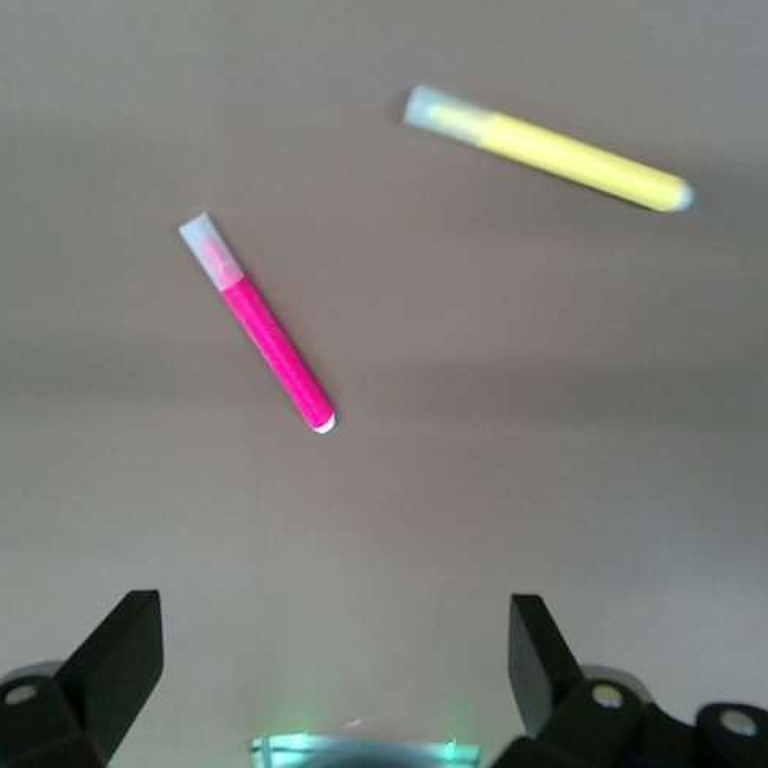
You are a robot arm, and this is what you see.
Prompt: If I'm looking through this camera, how far away is the yellow marker pen at (509,136) in inches? Leave out the unit.
Response: 10.6

Prompt: which way to nudge the arm for the magenta pink marker pen at (199,232), left or right
Response: left

Prompt: Is the yellow marker pen at (509,136) positioned to the left or right of the gripper in this frame?
Response: right

Prompt: How far is the magenta pink marker pen at (199,232) displaced vertically from the end effector's aim, in the end effector frame in inches?
Response: 4.6 up

Prompt: if the hand moves 4 in straight ahead, does it still fall short of the magenta pink marker pen at (199,232)
True or false?
Response: true

